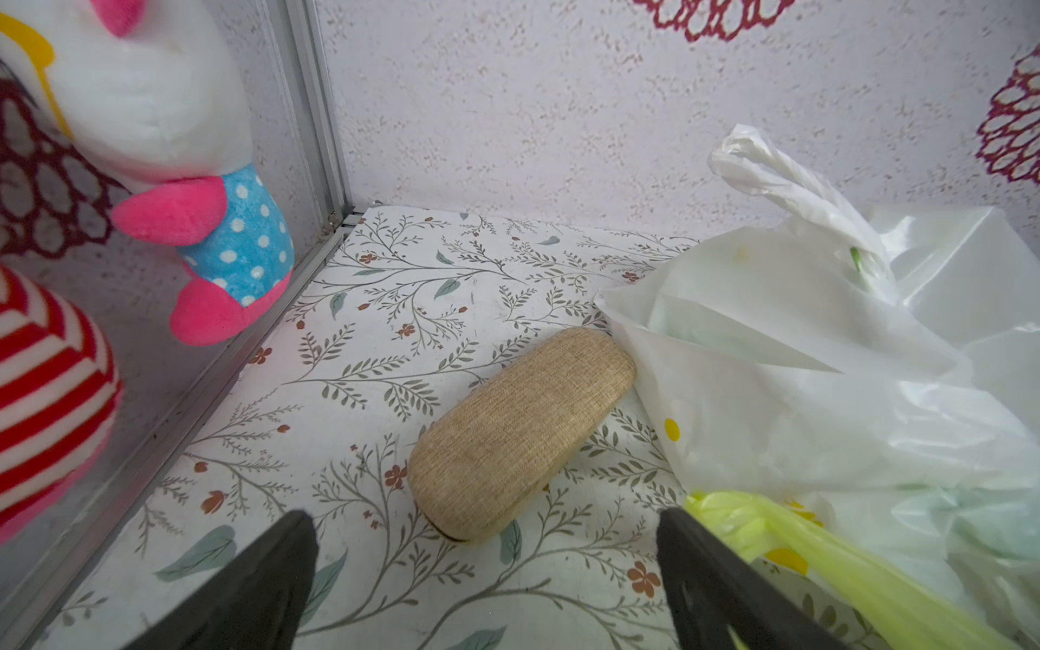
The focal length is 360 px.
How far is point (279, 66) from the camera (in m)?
0.344
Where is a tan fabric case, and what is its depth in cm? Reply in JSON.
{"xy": [520, 433], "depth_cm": 18.2}
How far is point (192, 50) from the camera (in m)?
0.164
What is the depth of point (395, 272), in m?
0.325
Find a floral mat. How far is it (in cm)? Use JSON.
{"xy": [394, 338], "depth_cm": 27.1}
